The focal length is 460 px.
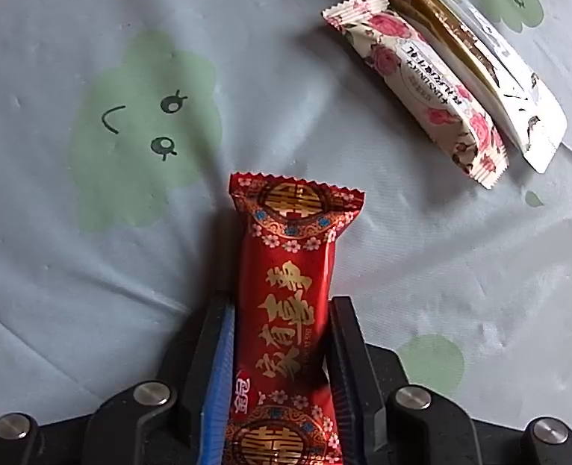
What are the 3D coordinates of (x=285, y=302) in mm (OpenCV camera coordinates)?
(0, 17, 112)

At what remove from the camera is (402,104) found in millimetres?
155

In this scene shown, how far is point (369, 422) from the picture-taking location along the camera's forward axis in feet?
0.25

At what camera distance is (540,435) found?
0.225 feet

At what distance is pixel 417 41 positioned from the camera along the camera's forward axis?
0.490 feet

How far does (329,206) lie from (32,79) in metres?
0.10

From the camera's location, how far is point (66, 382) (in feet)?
0.35

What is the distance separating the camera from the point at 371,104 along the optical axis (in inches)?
5.97

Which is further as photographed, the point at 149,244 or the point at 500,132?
the point at 500,132

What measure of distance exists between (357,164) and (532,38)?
0.13 meters

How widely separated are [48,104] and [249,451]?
116mm

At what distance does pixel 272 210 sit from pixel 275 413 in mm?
52

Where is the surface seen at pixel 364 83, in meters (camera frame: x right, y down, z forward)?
(0.028, -0.052, 0.153)

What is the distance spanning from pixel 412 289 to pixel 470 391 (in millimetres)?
39

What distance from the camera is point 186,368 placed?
9.6 cm

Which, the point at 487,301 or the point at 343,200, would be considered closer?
the point at 343,200

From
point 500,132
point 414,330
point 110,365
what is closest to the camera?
point 110,365

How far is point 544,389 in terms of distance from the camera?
0.14 metres

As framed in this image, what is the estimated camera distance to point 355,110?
5.90 inches

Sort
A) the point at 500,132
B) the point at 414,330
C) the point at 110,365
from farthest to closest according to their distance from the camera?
the point at 500,132 → the point at 414,330 → the point at 110,365

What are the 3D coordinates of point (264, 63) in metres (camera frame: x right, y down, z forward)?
(-0.007, -0.057, 0.147)

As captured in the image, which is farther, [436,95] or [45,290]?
[436,95]
